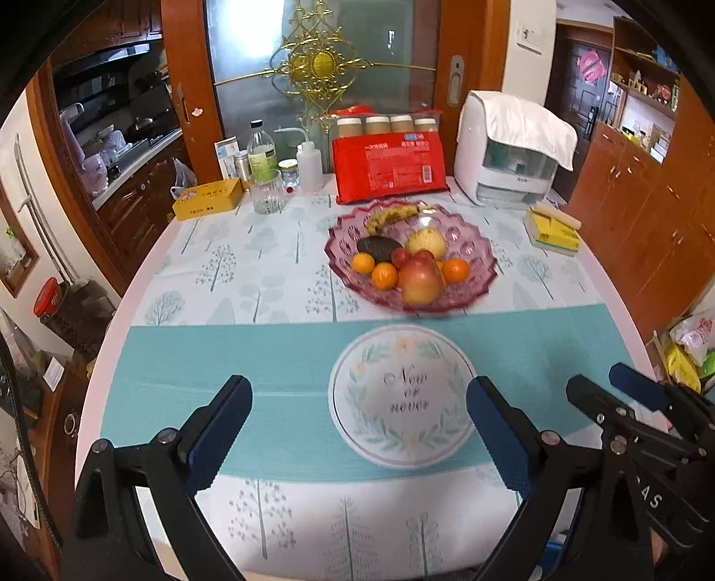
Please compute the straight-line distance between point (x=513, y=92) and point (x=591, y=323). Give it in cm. About 64 cm.
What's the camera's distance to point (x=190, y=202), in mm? Roughly 583 mm from the viewpoint.
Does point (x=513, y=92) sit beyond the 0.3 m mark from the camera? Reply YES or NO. YES
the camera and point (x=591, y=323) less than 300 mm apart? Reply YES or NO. NO
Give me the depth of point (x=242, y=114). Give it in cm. Approximately 59 cm.
